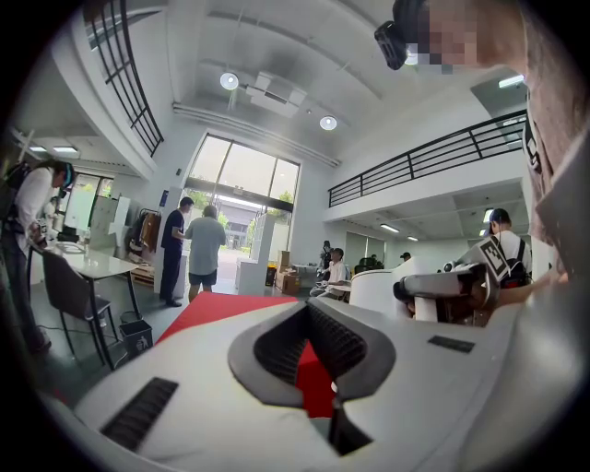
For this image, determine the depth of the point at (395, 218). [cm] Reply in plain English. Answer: Roughly 350 centimetres from the viewpoint.
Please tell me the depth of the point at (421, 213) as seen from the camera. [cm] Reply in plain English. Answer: 285 centimetres or so.
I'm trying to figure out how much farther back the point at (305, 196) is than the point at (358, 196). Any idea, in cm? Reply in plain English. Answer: 65 centimetres behind.
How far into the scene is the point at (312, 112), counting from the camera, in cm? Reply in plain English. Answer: The point at (312, 112) sits about 330 centimetres away.
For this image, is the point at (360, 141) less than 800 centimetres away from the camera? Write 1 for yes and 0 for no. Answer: 1
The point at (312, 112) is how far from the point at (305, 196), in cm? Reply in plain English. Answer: Just about 255 centimetres.
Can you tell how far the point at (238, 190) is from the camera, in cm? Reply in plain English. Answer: Depth: 356 centimetres.
